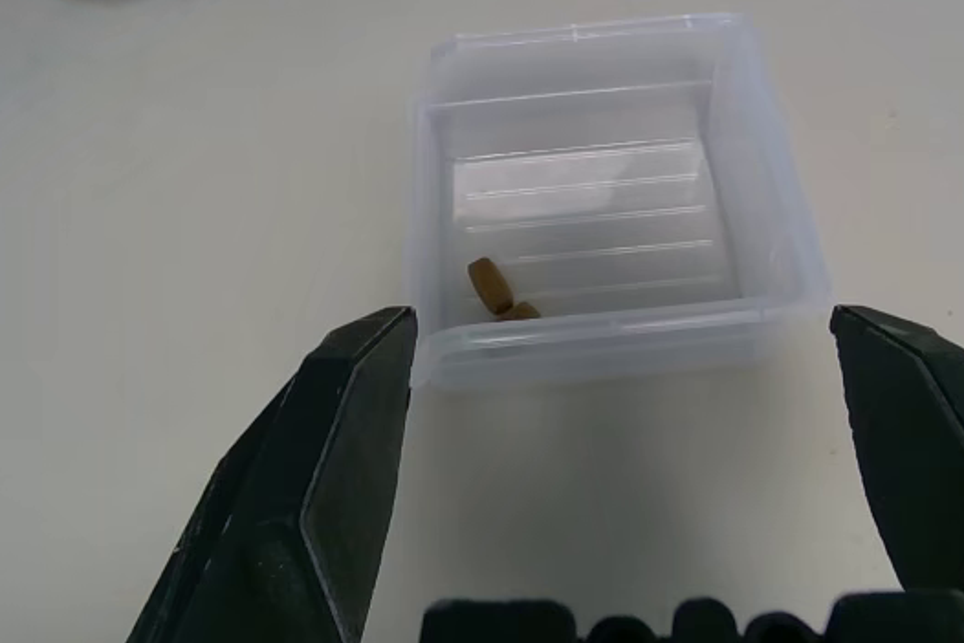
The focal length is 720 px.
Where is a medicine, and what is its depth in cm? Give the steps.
Position in the image: (490, 283)
Edges: (478, 261), (504, 312)
Size in pixels = sqrt((504 - 478)^2 + (312 - 261)^2) = 57 px
Physical size ≈ 1.7 cm
Depth = focal length * physical size / size in pixels = 720 * 1.7 / 57 = 21.5 cm
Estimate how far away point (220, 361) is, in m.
0.22
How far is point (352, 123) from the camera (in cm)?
26.8
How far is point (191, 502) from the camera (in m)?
0.20
